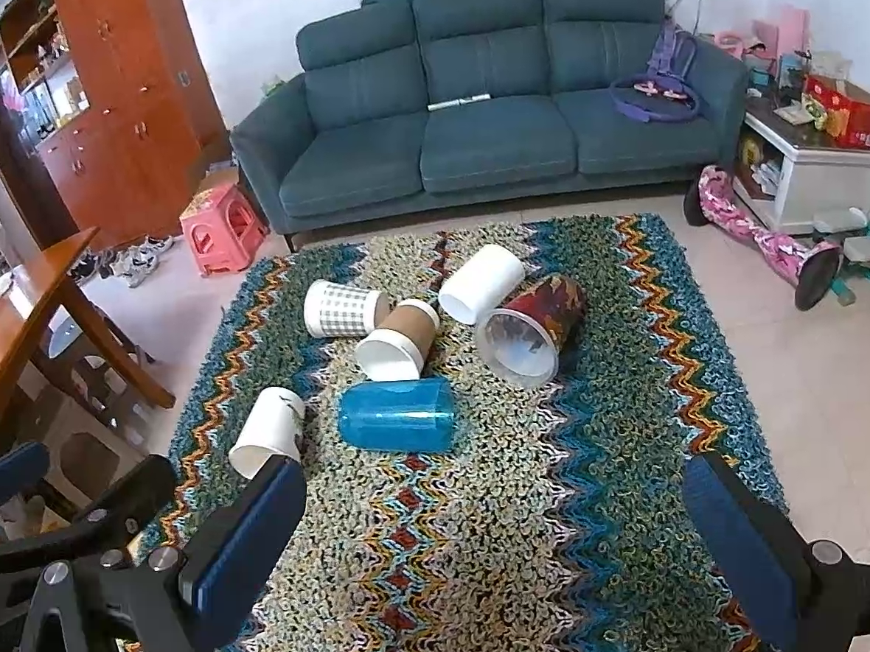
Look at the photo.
> To put the pink hoverboard at pixel (763,241) dead centre, is aiming the camera a bit more to the left the correct fix?
No
> Is the pink hoverboard at pixel (763,241)'s pixel x-coordinate greater than half the image width?
Yes
